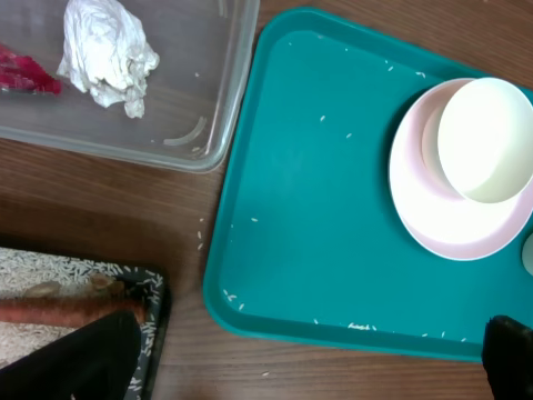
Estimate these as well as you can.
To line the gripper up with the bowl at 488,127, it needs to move 7.4 inches to the right.
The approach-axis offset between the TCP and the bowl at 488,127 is 12.2 inches.
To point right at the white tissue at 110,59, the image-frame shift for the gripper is up.
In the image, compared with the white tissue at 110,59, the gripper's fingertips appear lower.
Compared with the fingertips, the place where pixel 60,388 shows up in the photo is lower.
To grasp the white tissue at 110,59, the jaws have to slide left.
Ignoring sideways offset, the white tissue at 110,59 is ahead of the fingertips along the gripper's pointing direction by 8.0 inches.
